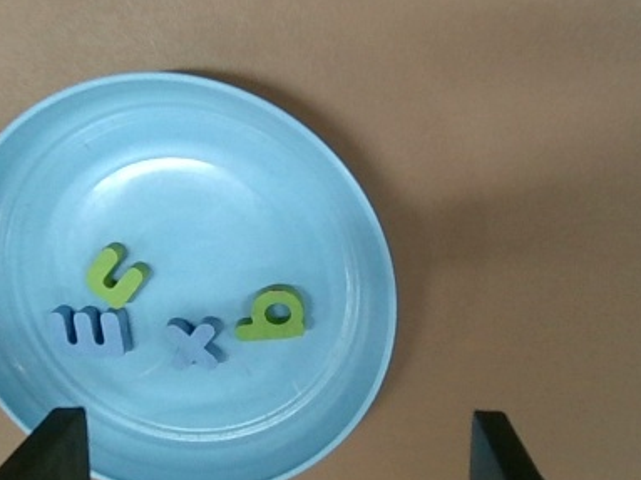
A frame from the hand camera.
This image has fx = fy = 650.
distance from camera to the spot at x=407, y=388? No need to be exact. 32 cm
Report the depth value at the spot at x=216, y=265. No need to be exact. 30 cm
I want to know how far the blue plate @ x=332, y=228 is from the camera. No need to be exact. 29 cm
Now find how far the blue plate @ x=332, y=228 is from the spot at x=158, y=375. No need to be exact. 12 cm
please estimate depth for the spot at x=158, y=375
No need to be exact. 32 cm
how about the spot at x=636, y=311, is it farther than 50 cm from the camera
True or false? false
